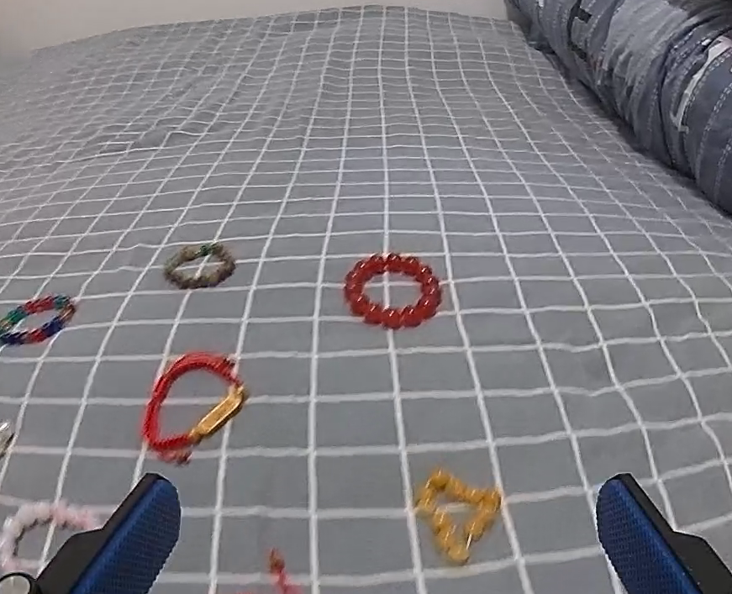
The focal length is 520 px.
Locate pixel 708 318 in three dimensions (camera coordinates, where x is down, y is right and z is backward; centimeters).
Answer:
(1.2, 26.7, -34.0)

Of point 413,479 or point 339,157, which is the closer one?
point 413,479

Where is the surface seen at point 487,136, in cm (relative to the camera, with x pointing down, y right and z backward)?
(-21.6, 15.9, -65.4)

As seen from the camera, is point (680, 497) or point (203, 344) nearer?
point (680, 497)

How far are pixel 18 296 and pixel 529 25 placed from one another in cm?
111.7

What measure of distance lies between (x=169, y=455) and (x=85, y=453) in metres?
0.06

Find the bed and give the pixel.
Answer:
(549,195)

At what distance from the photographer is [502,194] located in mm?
510

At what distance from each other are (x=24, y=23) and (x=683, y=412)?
1.57m

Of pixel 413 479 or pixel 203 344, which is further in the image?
pixel 203 344

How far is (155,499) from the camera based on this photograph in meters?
0.10

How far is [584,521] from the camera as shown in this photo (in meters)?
0.23

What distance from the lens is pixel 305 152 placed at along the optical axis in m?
0.61

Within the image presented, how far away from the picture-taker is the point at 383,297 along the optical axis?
37.4cm

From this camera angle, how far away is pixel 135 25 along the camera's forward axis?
3.520 ft

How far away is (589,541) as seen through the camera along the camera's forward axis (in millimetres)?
221

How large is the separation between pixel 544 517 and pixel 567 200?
36.2 cm

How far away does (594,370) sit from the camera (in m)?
0.31
